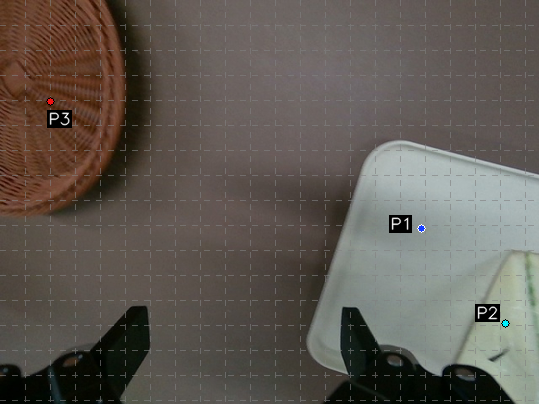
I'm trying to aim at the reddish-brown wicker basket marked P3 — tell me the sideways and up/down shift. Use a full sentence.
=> The planar move that aligns the end effector with the reddish-brown wicker basket marked P3 is 22.7cm left and 13.3cm up.
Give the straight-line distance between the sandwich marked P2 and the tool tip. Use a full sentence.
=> From the fingertips, the distance to the sandwich marked P2 comes to 31.5cm.
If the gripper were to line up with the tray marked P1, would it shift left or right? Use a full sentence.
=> The tray marked P1 is positioned to the gripper's right.
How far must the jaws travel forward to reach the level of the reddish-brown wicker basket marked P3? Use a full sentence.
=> Only counting the approach direction, the reddish-brown wicker basket marked P3 is forward of the fingertip plane by 21.5cm.
